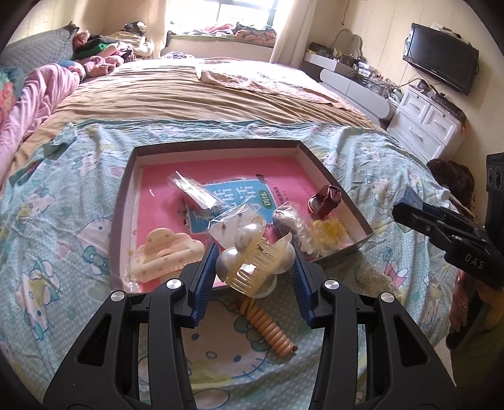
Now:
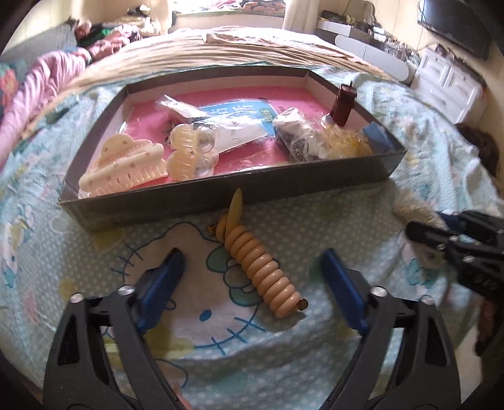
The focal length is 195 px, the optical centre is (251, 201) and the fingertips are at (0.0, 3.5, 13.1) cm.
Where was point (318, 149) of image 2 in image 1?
[307, 245]
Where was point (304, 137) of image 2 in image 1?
[298, 236]
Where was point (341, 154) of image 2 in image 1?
[323, 248]
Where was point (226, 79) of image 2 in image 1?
[226, 151]
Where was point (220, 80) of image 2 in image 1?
[221, 151]
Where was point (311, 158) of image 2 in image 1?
[302, 254]
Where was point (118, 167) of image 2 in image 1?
[168, 261]
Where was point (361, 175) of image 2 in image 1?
[336, 256]
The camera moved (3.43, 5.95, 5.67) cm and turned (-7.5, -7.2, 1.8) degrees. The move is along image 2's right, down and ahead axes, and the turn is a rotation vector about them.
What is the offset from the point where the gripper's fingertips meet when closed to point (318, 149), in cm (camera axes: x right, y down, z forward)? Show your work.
In image 1: (307, 245)
Lens distortion: too large to triangulate
Depth ≈ 13.5 cm
Right of the camera ≈ 5.0 cm
Down from the camera ≈ -3.9 cm
Offset = (right, down, depth) - fingertips = (5.0, -3.9, 13.5) - (0.0, 3.5, 13.1) = (5.0, -7.4, 0.4) cm
Between the fingers? no
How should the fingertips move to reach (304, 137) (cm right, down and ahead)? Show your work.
In image 1: (298, 236)
Lens distortion: too large to triangulate
Depth ≈ 14.2 cm
Right of the camera ≈ 4.2 cm
Down from the camera ≈ -4.9 cm
Offset = (right, down, depth) - fingertips = (4.2, -4.9, 14.2) - (0.0, 3.5, 13.1) = (4.2, -8.4, 1.1) cm
Between the fingers? no
